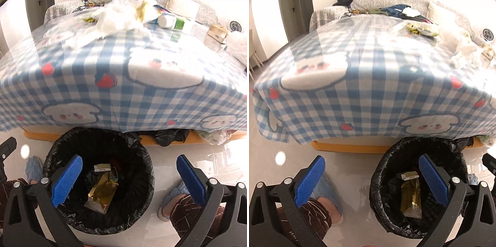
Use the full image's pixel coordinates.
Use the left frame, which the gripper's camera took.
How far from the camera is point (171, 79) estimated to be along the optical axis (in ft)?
0.415

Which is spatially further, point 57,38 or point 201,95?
point 57,38

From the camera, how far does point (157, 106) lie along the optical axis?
175 millimetres

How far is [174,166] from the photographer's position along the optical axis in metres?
0.508

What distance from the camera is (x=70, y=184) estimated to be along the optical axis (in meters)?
0.082

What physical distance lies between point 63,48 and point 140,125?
0.657ft

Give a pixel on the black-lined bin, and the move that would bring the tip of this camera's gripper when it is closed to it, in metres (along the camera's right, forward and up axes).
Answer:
[147, 165], offset (0.047, 0.131, -0.062)

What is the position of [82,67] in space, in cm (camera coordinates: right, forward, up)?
(-4.8, 11.8, 6.3)

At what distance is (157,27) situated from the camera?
0.686 ft

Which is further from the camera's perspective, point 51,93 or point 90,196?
point 90,196

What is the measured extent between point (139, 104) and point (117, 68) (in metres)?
0.067

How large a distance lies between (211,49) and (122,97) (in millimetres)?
284

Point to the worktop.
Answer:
(93, 63)

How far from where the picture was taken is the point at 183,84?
130 mm

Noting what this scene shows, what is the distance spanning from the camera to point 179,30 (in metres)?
0.228

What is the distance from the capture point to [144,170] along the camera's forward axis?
10.26 inches

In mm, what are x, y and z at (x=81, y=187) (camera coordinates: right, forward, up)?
(-153, 355, -225)

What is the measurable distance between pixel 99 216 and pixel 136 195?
0.125 m

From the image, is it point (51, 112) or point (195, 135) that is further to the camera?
point (195, 135)
